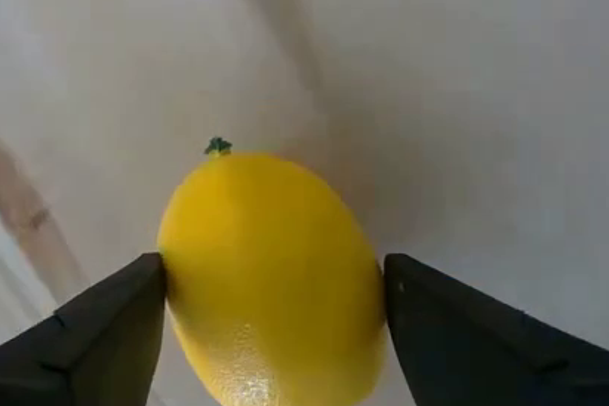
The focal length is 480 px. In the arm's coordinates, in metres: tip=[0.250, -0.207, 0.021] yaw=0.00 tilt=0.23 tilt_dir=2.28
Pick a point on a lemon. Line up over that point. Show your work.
Lemon: pixel (273, 273)
Going straight down, the gripper lands at: (280, 279)
Error right in the image ≈ 0.000 m
Error up in the image ≈ 0.006 m
Image right, in the arm's axes = (cos(yaw), sin(yaw)) = (cos(0.00), sin(0.00)) = (1.000, 0.000)
Image up, in the arm's axes = (-sin(yaw), cos(yaw)) = (0.000, 1.000)
Move = error right * image right + error up * image up = 0.000 * (1.000, 0.000) + 0.006 * (0.000, 1.000) = (0.000, 0.006) m
New position = tip + move = (0.250, -0.207) + (0.000, 0.006) = (0.250, -0.201) m
Length of the move = sqrt(0.000^2 + 0.006^2) = 0.006 m
Lined up before moving (within 0.02 m)? 0.006 < 0.02, so yes
